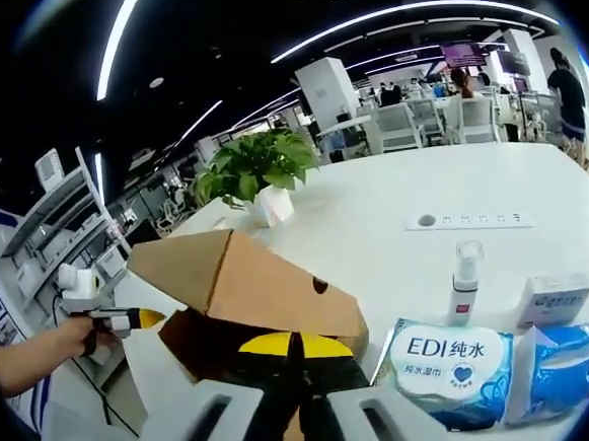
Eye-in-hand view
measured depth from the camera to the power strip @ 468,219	0.32 metres
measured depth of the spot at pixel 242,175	0.54 metres
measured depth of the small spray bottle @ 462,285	0.15 metres
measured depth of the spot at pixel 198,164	5.90 metres
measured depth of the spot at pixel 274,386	0.06 metres
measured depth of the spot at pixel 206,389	0.05 metres
